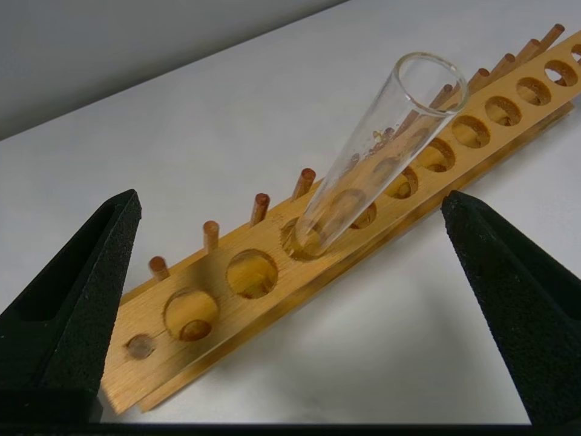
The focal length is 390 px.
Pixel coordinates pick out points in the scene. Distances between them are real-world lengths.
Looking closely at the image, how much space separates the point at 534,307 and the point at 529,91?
21.9 cm

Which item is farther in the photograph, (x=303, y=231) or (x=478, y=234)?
(x=303, y=231)

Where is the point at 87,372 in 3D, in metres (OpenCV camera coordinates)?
(-0.044, 0.034, 0.081)

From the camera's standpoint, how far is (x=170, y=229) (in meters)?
0.264

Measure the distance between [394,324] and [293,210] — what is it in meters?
0.124

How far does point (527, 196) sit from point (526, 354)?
278mm

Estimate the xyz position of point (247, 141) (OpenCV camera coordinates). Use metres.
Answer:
(-0.035, -0.061, 0.307)

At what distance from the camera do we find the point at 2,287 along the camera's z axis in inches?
9.05

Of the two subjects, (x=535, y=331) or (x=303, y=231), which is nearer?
(x=535, y=331)

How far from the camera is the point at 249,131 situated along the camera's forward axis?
0.312m

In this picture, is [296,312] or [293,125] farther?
[293,125]

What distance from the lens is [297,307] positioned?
255 mm

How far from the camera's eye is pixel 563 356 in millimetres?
78

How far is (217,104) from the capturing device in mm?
319

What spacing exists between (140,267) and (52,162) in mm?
109

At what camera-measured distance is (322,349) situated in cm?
24.5

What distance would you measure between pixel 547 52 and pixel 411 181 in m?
0.144

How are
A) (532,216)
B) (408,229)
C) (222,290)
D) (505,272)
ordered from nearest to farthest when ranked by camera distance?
1. (505,272)
2. (222,290)
3. (408,229)
4. (532,216)

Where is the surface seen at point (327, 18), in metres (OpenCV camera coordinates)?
(0.036, -0.198, 0.388)

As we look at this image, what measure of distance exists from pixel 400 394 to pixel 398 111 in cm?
20.1

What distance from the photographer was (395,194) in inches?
8.02

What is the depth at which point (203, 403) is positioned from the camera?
22.1cm

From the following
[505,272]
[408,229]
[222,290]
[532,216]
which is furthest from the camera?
[532,216]
